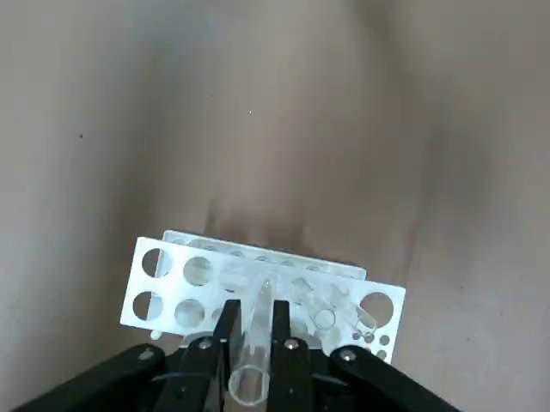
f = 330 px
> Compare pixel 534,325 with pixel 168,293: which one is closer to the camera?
Pixel 168,293
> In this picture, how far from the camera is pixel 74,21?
Approximately 342 millimeters
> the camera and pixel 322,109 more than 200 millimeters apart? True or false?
True
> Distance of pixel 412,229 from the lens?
Approximately 383 millimeters
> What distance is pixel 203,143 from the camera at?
Approximately 357 millimeters
